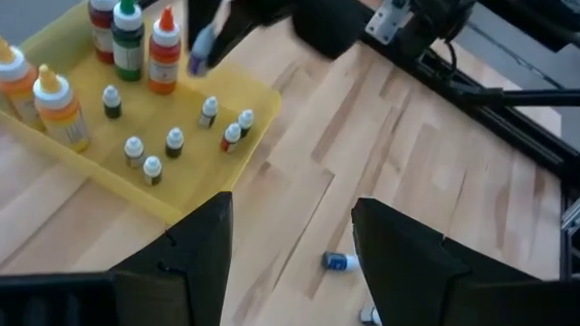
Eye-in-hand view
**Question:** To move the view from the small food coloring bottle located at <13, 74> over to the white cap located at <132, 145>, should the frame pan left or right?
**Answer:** Right

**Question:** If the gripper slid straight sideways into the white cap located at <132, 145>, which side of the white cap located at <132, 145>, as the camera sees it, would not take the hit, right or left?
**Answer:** Left

